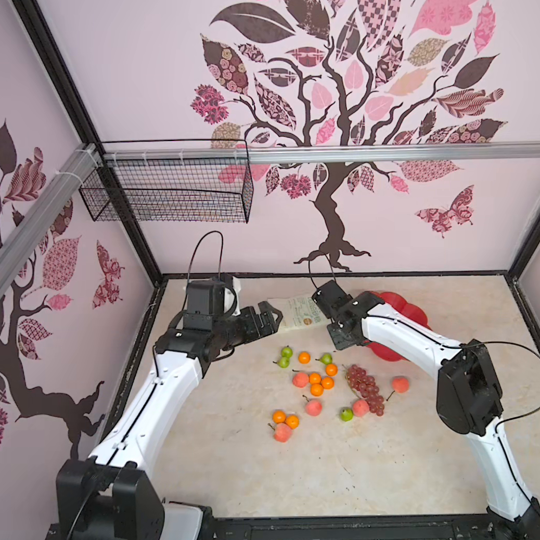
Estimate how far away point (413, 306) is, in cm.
111.2
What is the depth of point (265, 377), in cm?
99.9
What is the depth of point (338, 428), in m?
0.912
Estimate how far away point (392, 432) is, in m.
0.909
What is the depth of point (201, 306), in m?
0.619
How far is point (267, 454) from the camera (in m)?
0.880
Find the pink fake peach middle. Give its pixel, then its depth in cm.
(313, 407), 90.6 cm
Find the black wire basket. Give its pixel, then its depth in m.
(114, 195), 0.975 m
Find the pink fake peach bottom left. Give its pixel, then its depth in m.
(282, 433), 0.867 m
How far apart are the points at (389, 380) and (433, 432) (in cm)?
16.5
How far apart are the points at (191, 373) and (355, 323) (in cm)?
30.6
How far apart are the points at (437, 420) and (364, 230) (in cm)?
59.2
